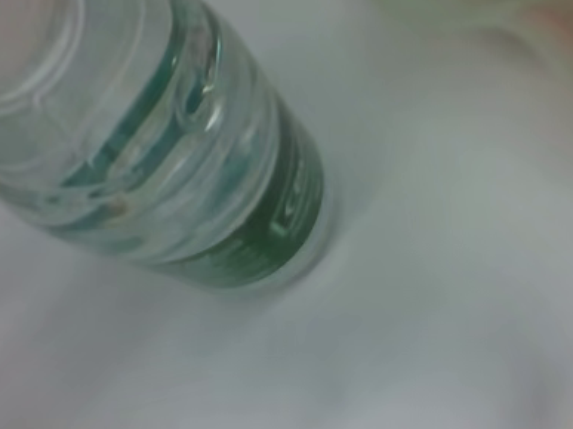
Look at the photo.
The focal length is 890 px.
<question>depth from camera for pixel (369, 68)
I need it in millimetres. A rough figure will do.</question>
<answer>About 288 mm.</answer>
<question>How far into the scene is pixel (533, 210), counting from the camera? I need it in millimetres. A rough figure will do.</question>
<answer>It's roughly 267 mm from the lens.</answer>
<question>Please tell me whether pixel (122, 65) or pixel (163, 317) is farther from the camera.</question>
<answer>Farther: pixel (163, 317)</answer>
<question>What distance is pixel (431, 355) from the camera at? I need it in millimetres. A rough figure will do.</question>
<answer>265 mm.</answer>
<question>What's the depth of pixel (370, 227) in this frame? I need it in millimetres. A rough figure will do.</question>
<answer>Estimated at 278 mm.</answer>
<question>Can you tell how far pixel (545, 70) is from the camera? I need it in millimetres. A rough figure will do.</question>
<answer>275 mm from the camera.</answer>
